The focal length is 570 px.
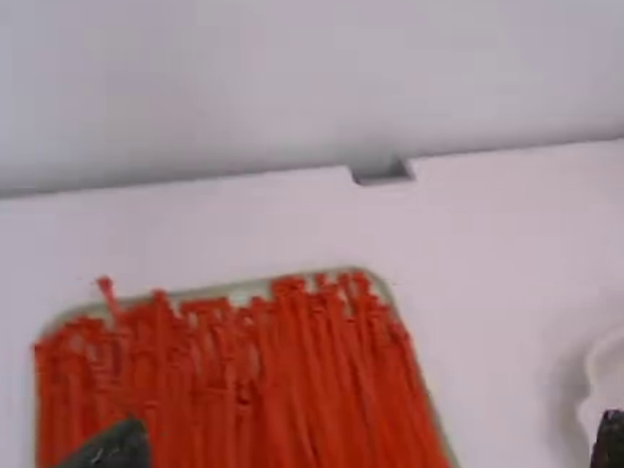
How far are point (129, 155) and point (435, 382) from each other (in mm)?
332

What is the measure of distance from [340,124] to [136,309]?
0.860 feet

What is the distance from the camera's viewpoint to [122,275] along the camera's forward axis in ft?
1.52

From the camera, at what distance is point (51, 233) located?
0.48 meters

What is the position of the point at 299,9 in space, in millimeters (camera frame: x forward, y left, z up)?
(458, 9, 181)

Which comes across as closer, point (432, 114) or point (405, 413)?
point (405, 413)

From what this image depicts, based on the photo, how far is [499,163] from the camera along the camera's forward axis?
0.60 m

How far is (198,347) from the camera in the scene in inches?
16.35

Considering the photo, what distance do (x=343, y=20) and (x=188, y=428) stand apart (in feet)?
1.11

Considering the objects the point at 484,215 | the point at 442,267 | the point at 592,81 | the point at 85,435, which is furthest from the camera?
the point at 592,81

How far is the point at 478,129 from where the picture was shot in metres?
0.61

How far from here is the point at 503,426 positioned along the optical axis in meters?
0.41

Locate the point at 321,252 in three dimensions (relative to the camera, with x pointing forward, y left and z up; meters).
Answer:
(0.498, -0.009, -0.016)

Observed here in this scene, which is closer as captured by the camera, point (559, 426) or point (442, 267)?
point (559, 426)

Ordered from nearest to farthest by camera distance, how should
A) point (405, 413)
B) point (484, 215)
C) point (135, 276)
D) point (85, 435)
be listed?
1. point (85, 435)
2. point (405, 413)
3. point (135, 276)
4. point (484, 215)

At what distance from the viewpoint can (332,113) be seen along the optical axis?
21.48 inches

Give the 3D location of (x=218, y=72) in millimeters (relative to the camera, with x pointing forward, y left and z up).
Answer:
(484, 77, 135)

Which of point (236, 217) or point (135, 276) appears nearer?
point (135, 276)

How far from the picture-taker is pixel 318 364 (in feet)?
1.35

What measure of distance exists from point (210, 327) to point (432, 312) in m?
0.18

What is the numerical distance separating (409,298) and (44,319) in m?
0.28

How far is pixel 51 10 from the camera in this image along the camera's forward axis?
0.42 metres

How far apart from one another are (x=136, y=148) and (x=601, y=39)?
47.4cm
